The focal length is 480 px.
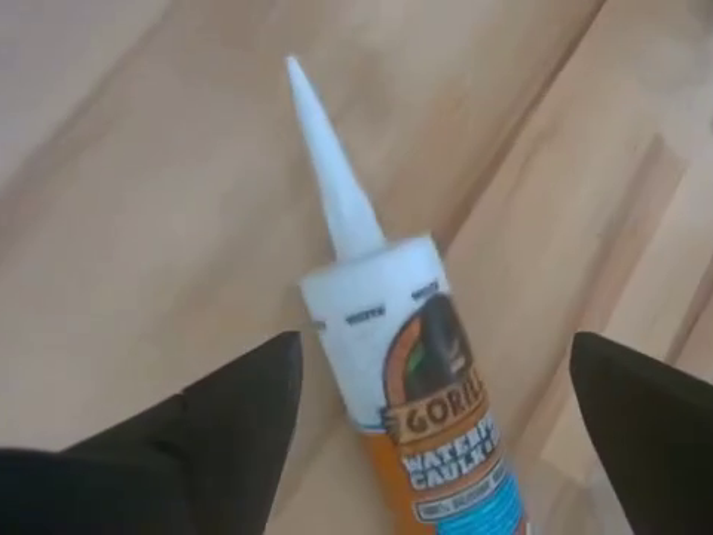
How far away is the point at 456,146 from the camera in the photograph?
208mm

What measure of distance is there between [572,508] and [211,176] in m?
0.220

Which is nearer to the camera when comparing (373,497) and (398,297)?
(398,297)

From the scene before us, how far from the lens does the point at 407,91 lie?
20.2 centimetres

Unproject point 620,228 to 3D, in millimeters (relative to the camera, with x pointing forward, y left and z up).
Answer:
(234, -134, 20)

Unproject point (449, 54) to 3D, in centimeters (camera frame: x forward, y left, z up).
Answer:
(20.9, -4.1, 9.3)

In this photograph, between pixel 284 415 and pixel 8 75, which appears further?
pixel 8 75

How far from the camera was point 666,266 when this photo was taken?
243 millimetres

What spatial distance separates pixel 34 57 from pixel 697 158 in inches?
12.06

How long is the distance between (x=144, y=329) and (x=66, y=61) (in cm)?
9.3

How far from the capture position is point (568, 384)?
0.732 ft

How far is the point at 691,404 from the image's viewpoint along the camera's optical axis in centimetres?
6.6

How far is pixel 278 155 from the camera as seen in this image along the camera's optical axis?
0.186 m

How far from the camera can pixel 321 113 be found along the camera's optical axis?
0.164 metres

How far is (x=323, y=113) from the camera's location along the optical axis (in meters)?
0.165

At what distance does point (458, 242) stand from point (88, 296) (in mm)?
141

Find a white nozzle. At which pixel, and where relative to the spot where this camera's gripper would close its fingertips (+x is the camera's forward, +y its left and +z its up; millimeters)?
(346, 205), offset (54, 22, 40)

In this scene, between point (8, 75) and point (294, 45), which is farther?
point (294, 45)
